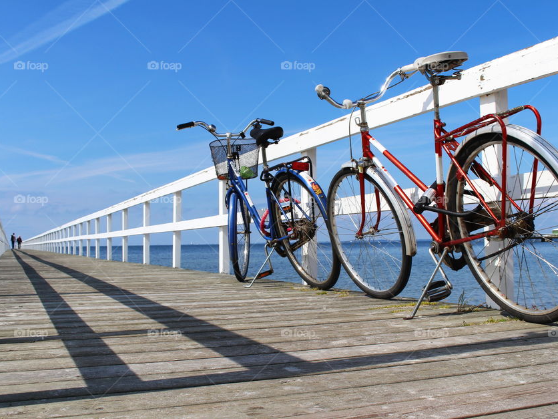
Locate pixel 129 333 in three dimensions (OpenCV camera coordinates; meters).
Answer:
(-0.61, 0.51, 2.09)

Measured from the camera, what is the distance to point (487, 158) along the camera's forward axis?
2290mm

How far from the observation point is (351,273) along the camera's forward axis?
3003 mm

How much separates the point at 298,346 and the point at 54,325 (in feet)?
3.92

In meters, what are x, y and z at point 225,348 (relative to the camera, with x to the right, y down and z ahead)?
(-0.19, 0.49, 1.79)

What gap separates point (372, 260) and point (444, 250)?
0.69 m

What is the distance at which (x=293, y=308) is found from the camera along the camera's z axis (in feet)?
8.82

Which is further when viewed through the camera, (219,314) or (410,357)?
(219,314)

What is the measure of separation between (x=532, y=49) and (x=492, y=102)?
0.93 feet

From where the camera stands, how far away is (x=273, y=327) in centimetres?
214

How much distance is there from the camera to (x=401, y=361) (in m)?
1.54

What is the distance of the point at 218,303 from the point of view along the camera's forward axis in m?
2.96

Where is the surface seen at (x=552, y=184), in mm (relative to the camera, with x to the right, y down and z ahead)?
(1076, -99, 1985)

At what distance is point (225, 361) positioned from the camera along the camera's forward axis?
5.24 feet

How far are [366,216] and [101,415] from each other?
6.68ft

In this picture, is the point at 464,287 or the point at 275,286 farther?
the point at 464,287

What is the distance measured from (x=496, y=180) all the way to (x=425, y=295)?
0.60 metres

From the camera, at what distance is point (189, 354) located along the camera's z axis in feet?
5.59

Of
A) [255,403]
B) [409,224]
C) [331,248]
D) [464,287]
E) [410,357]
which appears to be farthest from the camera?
[464,287]

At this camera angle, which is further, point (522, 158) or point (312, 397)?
point (522, 158)

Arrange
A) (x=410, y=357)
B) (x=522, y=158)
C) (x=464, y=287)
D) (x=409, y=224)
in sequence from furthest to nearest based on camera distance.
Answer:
(x=464, y=287) → (x=409, y=224) → (x=522, y=158) → (x=410, y=357)

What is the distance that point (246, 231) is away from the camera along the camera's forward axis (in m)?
4.05

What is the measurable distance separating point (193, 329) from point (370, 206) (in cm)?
125
